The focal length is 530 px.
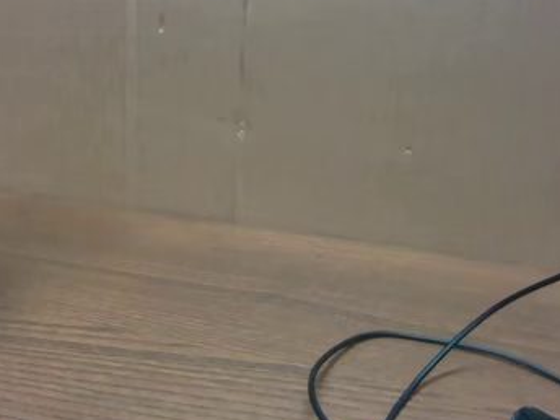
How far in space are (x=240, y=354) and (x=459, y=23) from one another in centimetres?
38.8

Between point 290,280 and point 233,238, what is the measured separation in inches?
4.39

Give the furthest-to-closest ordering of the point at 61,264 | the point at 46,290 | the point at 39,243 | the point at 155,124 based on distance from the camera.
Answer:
the point at 155,124
the point at 39,243
the point at 61,264
the point at 46,290

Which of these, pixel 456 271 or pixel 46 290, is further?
pixel 456 271

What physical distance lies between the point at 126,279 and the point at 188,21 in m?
0.294

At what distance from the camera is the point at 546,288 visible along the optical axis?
557mm

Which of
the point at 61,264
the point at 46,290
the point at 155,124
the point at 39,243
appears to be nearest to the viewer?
the point at 46,290

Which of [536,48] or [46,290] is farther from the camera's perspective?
[536,48]

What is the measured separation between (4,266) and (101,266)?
0.097 meters

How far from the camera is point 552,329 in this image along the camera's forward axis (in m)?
0.483

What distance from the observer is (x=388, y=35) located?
559mm

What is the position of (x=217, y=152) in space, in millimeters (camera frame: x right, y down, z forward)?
(-76, -68, 633)

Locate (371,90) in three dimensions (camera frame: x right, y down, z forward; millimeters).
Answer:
(97, -127, 579)

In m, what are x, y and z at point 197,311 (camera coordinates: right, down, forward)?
(-0.074, 0.091, 0.465)

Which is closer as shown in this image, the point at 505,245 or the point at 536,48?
the point at 536,48

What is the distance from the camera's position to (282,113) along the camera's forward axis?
0.604 meters

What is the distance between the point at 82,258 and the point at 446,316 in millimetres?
368

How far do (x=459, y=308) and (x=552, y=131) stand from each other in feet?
0.692

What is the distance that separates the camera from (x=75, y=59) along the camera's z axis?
2.072 ft

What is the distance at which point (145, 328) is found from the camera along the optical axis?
43.5cm

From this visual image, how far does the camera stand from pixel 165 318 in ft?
1.477

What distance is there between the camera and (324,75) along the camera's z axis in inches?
22.96

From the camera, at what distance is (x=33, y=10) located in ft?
2.046
